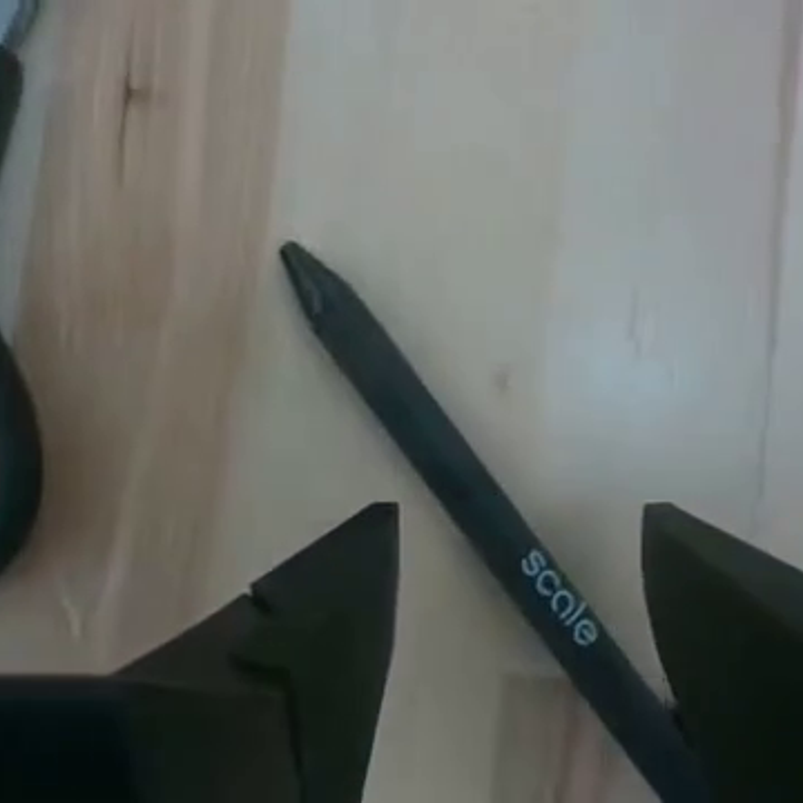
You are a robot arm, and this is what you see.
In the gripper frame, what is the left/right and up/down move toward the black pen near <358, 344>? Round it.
Left by 0.03m; up by 0.02m.

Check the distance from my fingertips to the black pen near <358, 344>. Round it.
About 0.04m.

